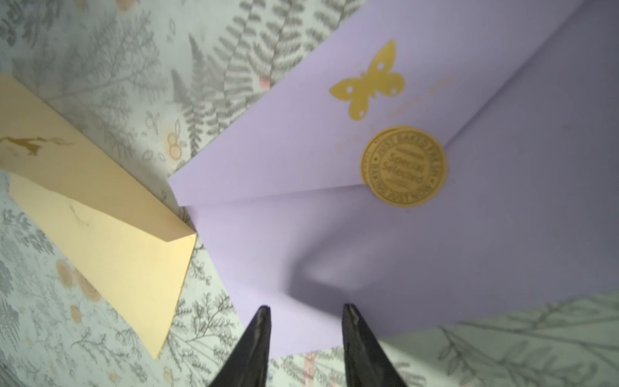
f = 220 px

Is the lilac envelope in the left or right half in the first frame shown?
right
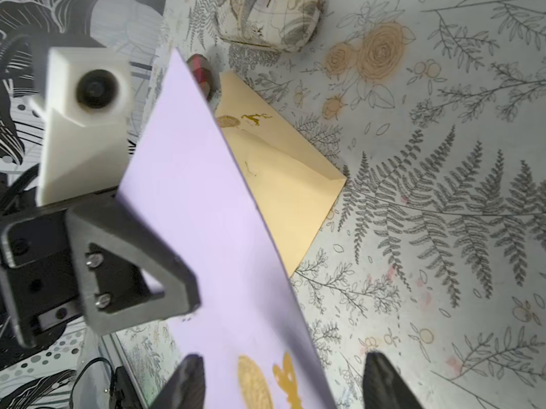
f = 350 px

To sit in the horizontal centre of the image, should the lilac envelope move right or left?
right
